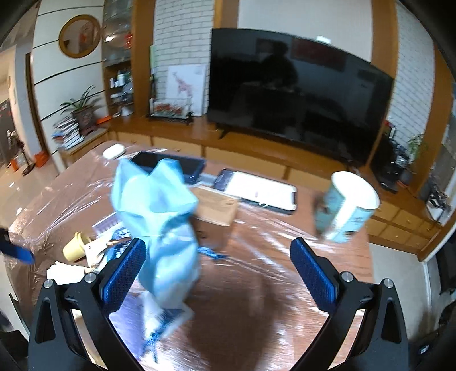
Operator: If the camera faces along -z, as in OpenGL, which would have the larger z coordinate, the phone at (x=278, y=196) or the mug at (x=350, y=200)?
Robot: the mug
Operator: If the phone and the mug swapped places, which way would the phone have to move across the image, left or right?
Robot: right
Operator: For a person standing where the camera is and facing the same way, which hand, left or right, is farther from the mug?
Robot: left
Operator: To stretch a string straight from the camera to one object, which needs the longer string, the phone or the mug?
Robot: the phone
